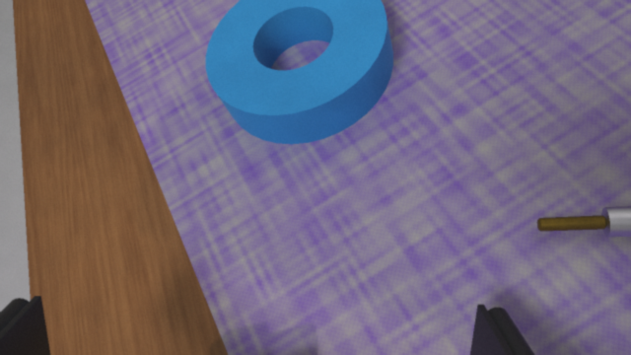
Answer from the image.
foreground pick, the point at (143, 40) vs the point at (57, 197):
The point at (57, 197)
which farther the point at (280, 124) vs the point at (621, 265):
The point at (280, 124)
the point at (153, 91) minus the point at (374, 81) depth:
4 cm
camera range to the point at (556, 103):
17 cm
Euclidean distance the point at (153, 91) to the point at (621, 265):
19 cm
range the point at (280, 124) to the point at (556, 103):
9 cm
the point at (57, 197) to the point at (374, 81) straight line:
14 cm
